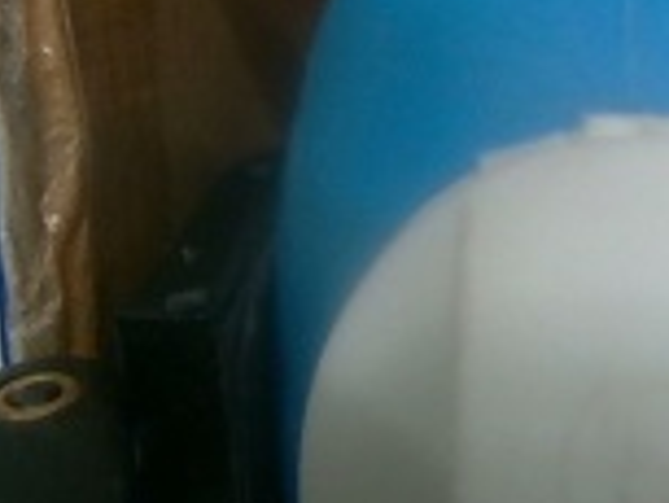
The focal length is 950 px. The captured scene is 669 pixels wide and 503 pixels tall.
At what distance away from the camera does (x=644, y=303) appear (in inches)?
2.18

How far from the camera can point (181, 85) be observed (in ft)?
0.294

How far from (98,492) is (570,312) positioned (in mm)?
31

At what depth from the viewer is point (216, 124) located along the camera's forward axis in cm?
9.7

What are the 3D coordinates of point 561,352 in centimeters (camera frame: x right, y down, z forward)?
(1.4, 0.6, 5.6)

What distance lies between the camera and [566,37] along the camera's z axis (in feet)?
0.216

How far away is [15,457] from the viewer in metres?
0.066

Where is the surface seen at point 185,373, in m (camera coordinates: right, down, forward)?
(-0.010, 0.009, 0.072)

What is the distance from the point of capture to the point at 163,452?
0.075 m

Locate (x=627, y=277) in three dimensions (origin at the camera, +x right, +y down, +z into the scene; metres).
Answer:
(0.018, 0.002, 0.056)

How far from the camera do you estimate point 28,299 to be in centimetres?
7.2

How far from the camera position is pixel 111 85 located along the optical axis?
7.6cm

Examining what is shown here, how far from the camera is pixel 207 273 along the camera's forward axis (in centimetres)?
7.7

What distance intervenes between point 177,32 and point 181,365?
33 mm
